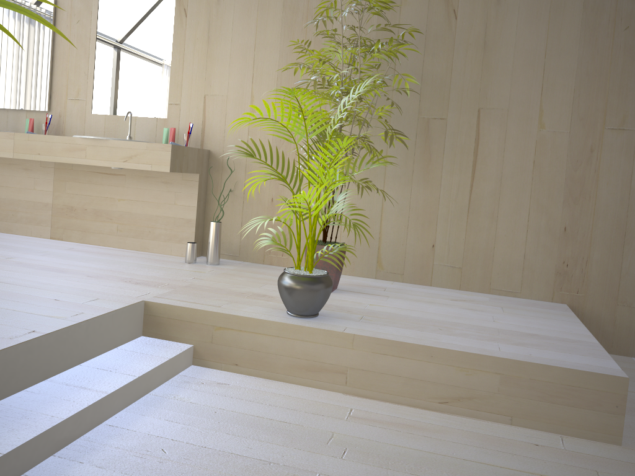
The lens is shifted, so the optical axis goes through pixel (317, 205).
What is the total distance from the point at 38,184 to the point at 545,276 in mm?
3677

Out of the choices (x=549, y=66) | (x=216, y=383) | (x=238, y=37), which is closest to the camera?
(x=216, y=383)

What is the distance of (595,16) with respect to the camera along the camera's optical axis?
328 centimetres

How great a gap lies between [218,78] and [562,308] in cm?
272

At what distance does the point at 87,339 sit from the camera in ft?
7.27

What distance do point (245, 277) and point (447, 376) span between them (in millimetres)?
1488

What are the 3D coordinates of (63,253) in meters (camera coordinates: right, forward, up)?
(-1.68, 3.63, -0.32)

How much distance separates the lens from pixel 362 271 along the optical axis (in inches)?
145

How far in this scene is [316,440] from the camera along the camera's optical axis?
6.28 ft

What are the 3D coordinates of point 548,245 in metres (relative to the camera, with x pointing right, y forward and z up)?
(1.42, 3.38, -0.25)

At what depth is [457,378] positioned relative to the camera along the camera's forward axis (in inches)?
87.6

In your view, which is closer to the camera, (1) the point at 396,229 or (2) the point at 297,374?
(2) the point at 297,374

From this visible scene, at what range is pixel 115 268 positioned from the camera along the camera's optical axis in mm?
3302

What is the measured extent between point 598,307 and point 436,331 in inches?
56.7

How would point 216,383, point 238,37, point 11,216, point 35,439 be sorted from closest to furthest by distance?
point 35,439 → point 216,383 → point 238,37 → point 11,216

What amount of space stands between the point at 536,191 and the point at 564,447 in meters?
1.74

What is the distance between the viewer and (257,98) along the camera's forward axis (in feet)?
12.6

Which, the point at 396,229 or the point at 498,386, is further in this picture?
the point at 396,229

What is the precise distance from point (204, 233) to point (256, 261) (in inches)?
17.6

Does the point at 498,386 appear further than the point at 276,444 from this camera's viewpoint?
Yes

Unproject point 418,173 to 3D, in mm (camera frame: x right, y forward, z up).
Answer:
(657, 3578, 204)

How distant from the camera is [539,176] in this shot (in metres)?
3.38

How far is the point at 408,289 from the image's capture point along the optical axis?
11.2 feet
